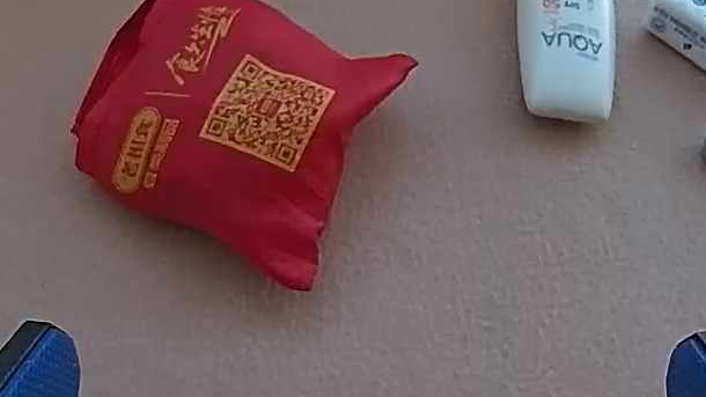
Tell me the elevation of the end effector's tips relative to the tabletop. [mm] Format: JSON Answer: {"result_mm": 115}
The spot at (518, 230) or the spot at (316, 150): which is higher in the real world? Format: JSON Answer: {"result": "spot at (316, 150)"}
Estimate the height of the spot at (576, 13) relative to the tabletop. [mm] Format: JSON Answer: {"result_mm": 26}
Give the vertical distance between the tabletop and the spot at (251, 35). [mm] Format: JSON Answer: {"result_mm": 48}
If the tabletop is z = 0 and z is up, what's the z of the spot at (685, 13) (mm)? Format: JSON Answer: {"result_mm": 26}
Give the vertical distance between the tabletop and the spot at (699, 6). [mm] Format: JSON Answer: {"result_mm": 28}
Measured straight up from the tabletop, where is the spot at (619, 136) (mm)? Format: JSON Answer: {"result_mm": 0}
